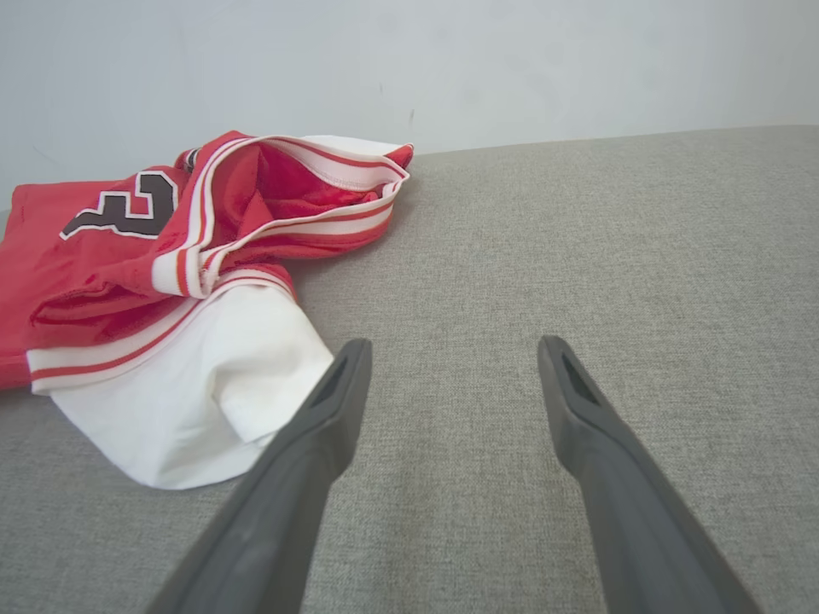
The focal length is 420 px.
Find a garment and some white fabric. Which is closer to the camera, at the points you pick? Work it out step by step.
Garment: at (125, 308), depth: about 18.2 cm
White fabric: at (182, 419), depth: about 15.2 cm
Comparison: 15.2 < 18.2
Closer: white fabric
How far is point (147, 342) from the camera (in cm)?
18.0
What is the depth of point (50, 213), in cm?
28.6
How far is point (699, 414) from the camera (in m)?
0.15
